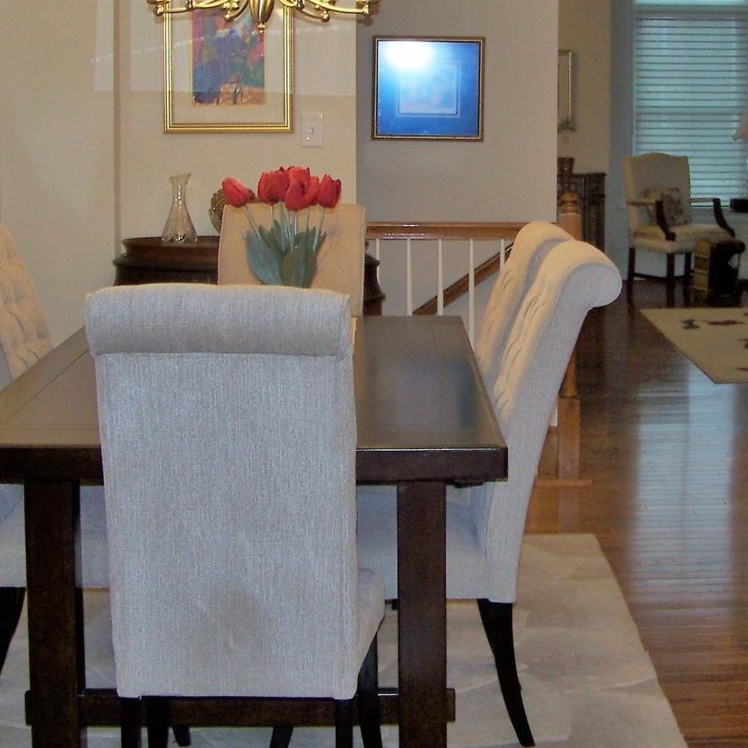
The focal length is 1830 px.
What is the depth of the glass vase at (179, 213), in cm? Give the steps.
Edge pixels: (179, 174), (179, 243)
Actual span ≈ 24.5 cm
Span in pixels = 243 − 174 = 69 px
Distance = focal length × actual span / span in pixels = 1830 × 24.5 / 69 = 649.8 cm
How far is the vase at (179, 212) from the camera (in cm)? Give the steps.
Edge pixels: (179, 174), (178, 243)
Actual span ≈ 24.5 cm
Span in pixels = √((179 − 178)² + (243 − 174)²) = 69 px
Distance = focal length × actual span / span in pixels = 1830 × 24.5 / 69 = 649.8 cm
